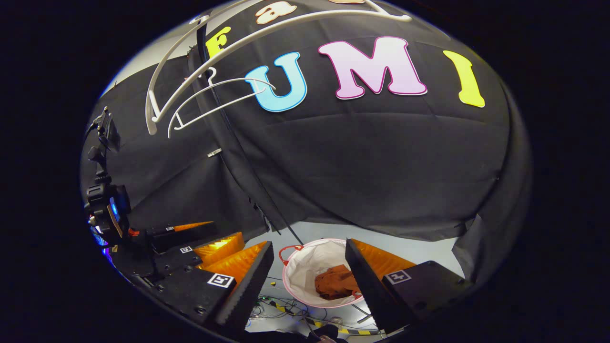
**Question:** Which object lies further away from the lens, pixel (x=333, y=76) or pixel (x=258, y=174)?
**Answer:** pixel (x=258, y=174)

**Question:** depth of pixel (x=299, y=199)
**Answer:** about 42.0 inches

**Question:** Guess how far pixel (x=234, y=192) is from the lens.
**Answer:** about 40.9 inches

